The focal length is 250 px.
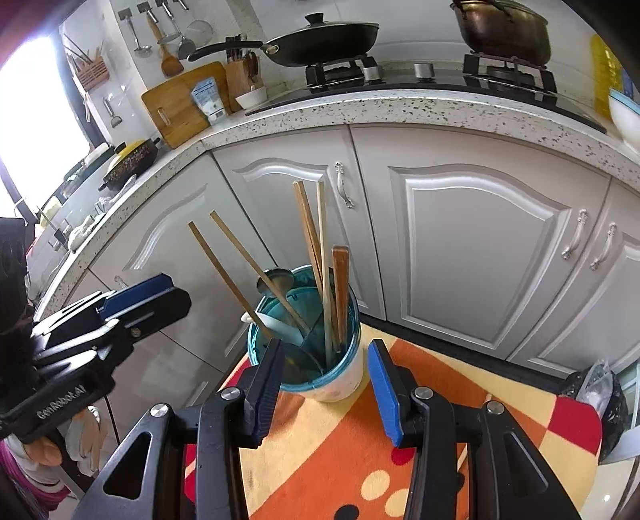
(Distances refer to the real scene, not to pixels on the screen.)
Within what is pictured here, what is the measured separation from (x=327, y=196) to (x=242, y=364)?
1.250 ft

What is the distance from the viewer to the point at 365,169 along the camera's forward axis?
16.00 inches

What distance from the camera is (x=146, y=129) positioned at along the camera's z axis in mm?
715

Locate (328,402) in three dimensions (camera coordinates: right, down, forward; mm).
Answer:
(8, 155, 298)

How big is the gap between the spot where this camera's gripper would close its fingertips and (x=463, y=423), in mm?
81

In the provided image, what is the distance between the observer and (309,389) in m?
0.203

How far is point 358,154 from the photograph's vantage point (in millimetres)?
389

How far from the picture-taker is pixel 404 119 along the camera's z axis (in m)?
0.270

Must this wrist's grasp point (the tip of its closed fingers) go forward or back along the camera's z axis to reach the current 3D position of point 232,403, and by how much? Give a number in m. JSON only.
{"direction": "back", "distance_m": 0.056}

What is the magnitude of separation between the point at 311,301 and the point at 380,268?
39.0 cm

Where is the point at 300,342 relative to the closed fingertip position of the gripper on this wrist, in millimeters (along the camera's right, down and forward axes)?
(-27, 32, 155)

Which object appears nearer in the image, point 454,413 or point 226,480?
point 226,480

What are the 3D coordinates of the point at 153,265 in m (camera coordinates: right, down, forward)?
(-0.458, -0.051, 0.555)

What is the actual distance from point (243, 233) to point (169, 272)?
28.6 cm

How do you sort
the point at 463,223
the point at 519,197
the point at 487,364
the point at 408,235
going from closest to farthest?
the point at 519,197 < the point at 463,223 < the point at 408,235 < the point at 487,364

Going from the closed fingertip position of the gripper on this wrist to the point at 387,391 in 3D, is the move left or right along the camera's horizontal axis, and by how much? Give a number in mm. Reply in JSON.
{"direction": "right", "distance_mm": 23}

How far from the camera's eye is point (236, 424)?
0.069 meters

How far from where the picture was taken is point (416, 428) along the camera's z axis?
66mm

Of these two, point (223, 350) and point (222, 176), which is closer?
point (222, 176)

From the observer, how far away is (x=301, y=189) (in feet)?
0.694

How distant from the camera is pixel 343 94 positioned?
340 mm

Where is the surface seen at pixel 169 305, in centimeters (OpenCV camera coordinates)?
(-8.5, 1.2, 11.8)

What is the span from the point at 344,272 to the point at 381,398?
0.091 m

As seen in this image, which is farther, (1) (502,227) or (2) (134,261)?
(2) (134,261)

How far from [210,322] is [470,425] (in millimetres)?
838

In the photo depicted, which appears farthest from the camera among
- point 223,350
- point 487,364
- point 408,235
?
point 223,350

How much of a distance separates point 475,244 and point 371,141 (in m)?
0.264
